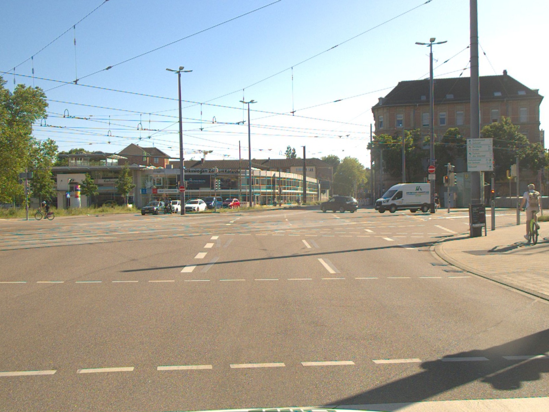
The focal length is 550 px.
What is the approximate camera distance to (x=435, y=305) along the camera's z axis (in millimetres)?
8376

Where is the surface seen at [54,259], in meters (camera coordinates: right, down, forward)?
(-5.82, 1.34, 14.56)

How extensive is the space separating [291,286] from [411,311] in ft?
9.10

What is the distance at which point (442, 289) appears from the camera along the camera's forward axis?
33.0ft

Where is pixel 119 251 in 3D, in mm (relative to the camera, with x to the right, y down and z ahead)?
(-4674, 1300, 16651)

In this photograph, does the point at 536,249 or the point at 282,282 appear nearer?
the point at 282,282

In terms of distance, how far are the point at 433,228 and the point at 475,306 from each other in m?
19.7

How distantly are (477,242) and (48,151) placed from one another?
70368 mm

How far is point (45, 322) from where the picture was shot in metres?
6.99

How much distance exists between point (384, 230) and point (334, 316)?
18626mm

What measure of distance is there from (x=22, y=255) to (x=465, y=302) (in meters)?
12.0

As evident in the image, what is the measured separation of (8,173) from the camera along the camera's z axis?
3056 inches

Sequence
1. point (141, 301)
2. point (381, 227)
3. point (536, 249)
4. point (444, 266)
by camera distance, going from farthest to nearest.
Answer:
1. point (381, 227)
2. point (536, 249)
3. point (444, 266)
4. point (141, 301)

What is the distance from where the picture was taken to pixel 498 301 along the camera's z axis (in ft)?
29.0

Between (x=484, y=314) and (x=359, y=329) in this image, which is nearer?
(x=359, y=329)

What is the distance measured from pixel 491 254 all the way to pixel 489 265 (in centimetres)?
243

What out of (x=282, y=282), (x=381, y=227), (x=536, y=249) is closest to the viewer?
(x=282, y=282)

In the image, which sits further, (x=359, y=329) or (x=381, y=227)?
(x=381, y=227)

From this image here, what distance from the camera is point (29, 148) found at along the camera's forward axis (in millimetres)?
72102

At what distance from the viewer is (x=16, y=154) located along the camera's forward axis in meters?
72.8

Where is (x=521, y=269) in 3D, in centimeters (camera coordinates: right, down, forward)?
(550, 135, 1246)

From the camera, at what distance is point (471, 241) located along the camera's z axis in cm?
1980

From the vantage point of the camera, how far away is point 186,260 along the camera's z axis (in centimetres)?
1457
